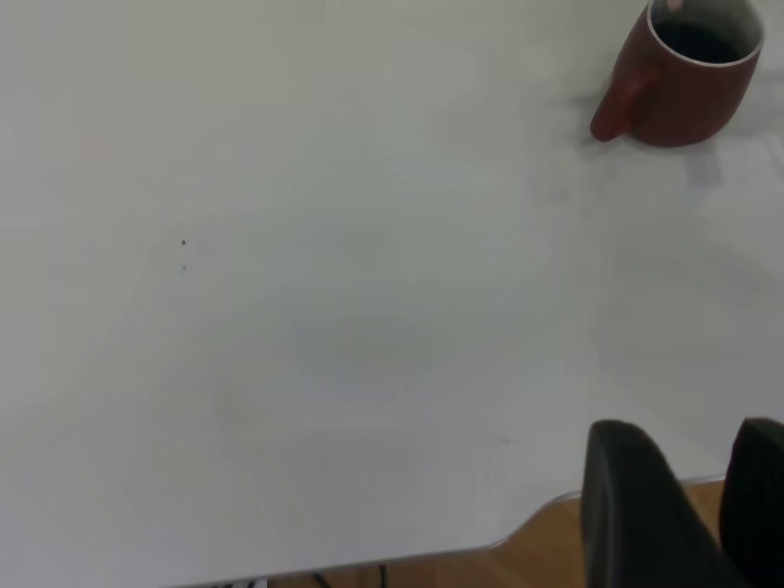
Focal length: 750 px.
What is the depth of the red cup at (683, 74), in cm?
51.3
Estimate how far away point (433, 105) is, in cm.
58.6
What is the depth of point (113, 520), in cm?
44.9
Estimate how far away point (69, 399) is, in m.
0.48
